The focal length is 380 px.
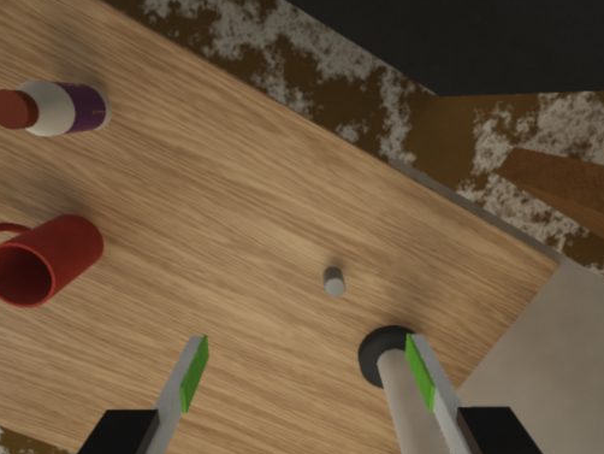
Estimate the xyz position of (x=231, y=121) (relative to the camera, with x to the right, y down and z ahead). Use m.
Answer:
(-0.077, -0.116, 0.414)

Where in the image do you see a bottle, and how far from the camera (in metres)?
(53, 107), 0.318 metres

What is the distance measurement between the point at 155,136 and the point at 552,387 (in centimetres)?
51.4

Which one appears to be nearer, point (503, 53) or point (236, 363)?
point (236, 363)

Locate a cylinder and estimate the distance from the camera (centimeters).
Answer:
(333, 281), 43.9 centimeters

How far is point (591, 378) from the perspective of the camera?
0.374 meters

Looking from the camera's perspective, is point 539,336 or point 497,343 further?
point 497,343

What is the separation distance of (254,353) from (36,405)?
322mm

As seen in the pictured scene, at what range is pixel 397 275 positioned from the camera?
0.474 m

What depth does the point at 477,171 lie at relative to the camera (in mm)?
1324

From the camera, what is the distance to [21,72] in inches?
15.64

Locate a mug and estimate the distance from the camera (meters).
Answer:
(59,251), 0.382 meters

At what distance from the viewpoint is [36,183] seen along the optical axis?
43.5 centimetres

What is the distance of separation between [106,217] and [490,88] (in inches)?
33.34

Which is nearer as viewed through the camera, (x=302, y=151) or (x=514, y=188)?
(x=302, y=151)

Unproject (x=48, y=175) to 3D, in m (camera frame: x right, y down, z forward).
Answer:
(-0.290, -0.059, 0.432)

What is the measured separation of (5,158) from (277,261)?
32.9 cm

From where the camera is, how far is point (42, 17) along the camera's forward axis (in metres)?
0.381

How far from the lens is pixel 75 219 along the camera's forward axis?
1.427 ft

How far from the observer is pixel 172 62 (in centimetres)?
39.5
